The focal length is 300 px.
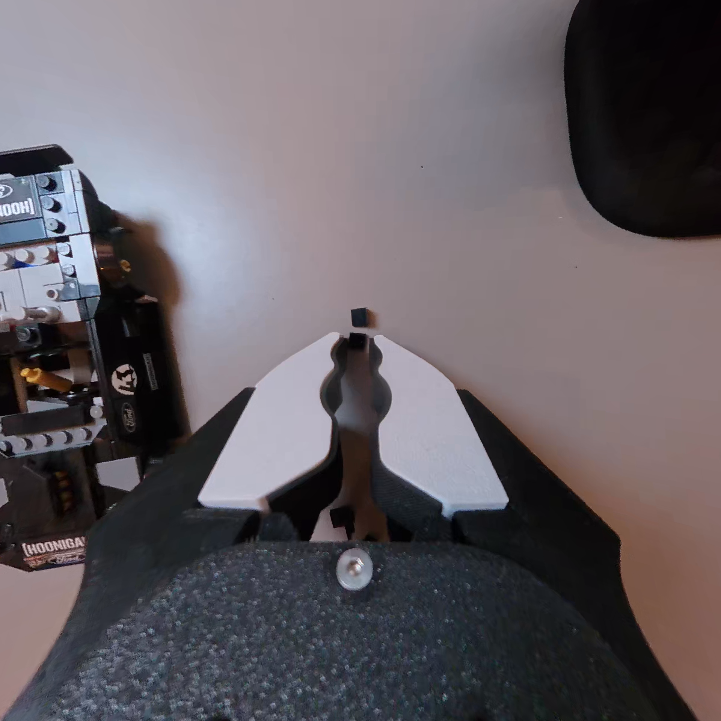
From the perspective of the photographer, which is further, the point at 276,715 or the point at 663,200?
the point at 663,200

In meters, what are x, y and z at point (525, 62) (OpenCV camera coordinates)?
(0.077, -0.138, 0.140)

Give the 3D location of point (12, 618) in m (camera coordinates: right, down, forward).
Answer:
(-0.173, 0.128, 0.150)

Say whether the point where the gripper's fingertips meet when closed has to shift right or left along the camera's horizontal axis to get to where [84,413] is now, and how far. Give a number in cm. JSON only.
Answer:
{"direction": "left", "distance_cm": 10.8}

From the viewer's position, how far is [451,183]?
0.143 m

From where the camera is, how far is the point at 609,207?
0.139 metres

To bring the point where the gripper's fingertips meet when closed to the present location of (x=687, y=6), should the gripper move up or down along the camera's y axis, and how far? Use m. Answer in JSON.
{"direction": "up", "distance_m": 0.132}

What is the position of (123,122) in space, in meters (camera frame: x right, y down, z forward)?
(-0.109, -0.109, 0.139)

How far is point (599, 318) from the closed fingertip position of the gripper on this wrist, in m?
0.118

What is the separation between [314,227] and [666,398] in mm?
192

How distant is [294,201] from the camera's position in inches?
5.61

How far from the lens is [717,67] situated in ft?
0.399

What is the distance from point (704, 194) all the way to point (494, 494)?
0.165m

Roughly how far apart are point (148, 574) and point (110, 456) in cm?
9.4

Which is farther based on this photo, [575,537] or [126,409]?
[126,409]

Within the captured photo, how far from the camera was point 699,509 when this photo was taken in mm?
153

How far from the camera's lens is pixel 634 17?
0.124 m

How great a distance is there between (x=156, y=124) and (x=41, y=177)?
54 mm

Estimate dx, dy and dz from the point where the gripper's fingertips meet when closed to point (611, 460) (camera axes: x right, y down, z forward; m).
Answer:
(0.126, 0.060, 0.008)

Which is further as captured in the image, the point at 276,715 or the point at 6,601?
the point at 6,601

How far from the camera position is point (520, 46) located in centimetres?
14.0

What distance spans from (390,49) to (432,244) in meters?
0.090

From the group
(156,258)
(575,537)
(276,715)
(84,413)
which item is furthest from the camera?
(156,258)

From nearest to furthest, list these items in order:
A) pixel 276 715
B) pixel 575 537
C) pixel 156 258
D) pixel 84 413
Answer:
1. pixel 276 715
2. pixel 575 537
3. pixel 84 413
4. pixel 156 258

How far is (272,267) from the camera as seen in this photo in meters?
0.144

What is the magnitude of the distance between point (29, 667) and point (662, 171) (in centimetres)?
37.4

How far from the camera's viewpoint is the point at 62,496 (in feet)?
0.385
